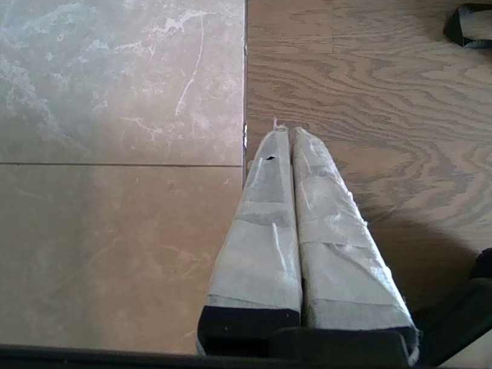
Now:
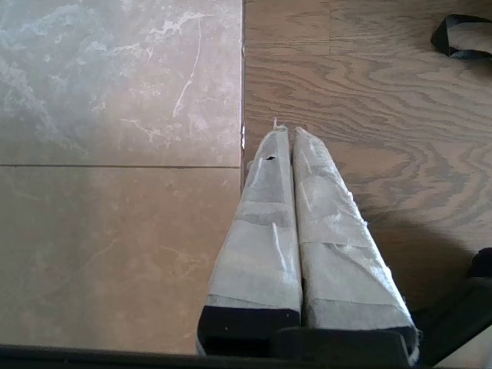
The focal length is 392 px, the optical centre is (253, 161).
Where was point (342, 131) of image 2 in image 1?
[344, 130]
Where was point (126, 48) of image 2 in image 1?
[128, 46]
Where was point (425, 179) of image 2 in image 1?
[429, 179]
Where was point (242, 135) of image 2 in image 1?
[244, 133]
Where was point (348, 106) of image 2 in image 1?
[351, 104]
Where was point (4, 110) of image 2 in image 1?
[6, 108]
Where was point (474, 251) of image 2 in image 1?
[478, 251]
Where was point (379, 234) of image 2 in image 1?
[380, 234]
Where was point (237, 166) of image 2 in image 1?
[239, 165]
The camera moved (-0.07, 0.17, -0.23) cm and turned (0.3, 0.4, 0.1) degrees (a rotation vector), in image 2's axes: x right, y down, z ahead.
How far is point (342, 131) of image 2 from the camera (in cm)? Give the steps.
Same point in image 1: (344, 130)
Lens distortion: small
Without the rotation = (344, 130) rotated by (-0.3, -0.4, -0.1) degrees = (341, 132)
Disparity in x = 341 - 342 = -1 px, too small to triangulate
Depth by eye ≈ 59.0 cm
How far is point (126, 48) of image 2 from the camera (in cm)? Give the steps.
Same point in image 1: (128, 46)
Lens distortion: small
Without the rotation = (128, 46) rotated by (-0.3, -0.4, -0.1) degrees = (125, 48)
Disparity in x = 125 - 126 = -1 px, too small to triangulate
Depth by eye ≈ 59.1 cm
